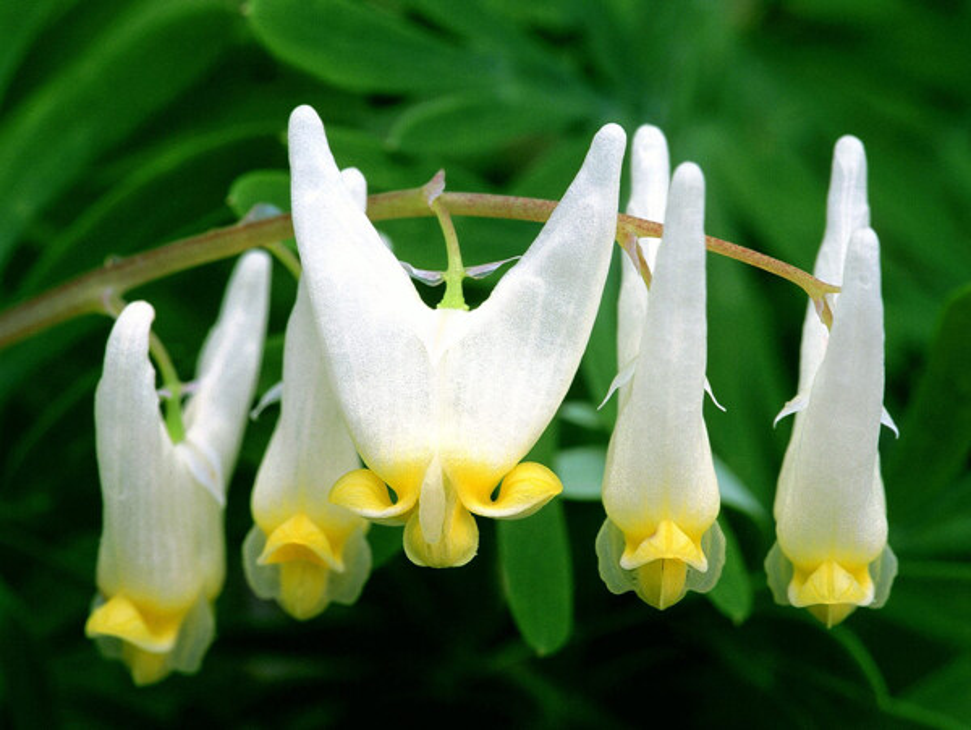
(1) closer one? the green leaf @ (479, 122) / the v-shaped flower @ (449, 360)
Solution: The v-shaped flower is in front.
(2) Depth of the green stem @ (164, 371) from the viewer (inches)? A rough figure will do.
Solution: 3 in.
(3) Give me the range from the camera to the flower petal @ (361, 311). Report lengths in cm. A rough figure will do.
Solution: The flower petal @ (361, 311) sits about 6 cm away.
